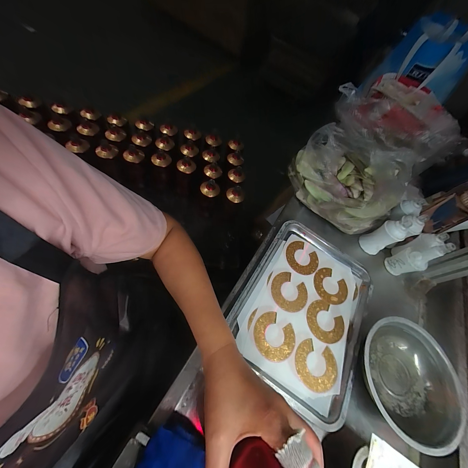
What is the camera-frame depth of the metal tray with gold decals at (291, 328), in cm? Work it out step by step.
Edge pixels: (227, 298), (352, 383)
Physical size across the line of sight ≈ 32.2 cm
Size in pixels = sqrt((352 - 227)^2 + (383 - 298)^2) = 151 px
Focal length ≈ 210 px
Depth = focal length * physical size / size in pixels = 210 * 32.2 / 151 = 44.8 cm
